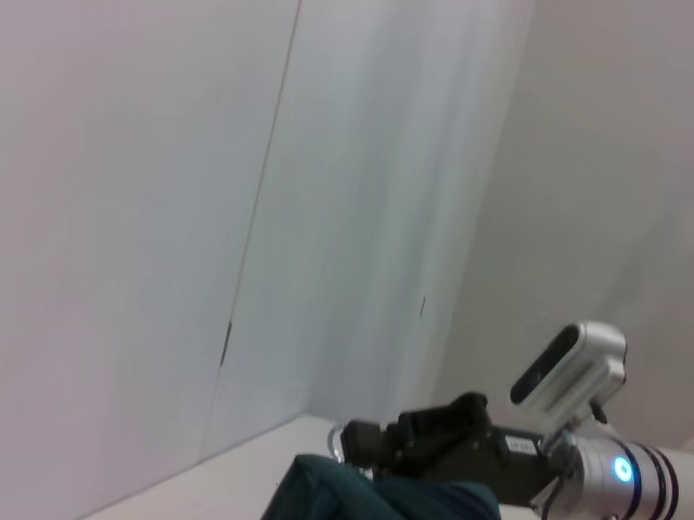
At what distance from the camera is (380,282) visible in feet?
3.417

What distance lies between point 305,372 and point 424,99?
0.455 meters

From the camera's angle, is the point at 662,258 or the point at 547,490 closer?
the point at 547,490

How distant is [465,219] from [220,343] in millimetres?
946

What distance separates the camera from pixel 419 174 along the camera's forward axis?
1083 millimetres

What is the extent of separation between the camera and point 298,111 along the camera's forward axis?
0.664 metres

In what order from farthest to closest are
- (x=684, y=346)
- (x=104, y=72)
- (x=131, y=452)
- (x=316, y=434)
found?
(x=684, y=346)
(x=316, y=434)
(x=131, y=452)
(x=104, y=72)

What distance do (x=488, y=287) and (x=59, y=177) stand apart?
1.325 m

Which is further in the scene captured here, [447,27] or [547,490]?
[447,27]

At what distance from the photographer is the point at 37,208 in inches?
15.83

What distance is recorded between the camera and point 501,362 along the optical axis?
160.8 cm

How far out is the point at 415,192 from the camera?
42.87 inches

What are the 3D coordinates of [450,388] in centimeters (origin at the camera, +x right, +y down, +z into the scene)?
(27.5, 31.2, 164.3)

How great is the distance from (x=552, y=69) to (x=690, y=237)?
0.496 meters

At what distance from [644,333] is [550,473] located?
116.6 cm

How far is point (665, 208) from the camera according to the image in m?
1.505

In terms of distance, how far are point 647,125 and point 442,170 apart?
61.1 centimetres

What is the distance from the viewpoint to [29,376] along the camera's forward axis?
43.3cm

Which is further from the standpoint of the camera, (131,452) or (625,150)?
(625,150)

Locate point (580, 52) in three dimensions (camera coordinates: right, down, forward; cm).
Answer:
(56.0, -49.1, 155.1)

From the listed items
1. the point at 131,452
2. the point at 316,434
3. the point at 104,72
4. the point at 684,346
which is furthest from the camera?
the point at 684,346

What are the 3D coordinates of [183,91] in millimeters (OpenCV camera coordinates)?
(-117, -128, 496)

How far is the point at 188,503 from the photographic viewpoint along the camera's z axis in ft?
1.944
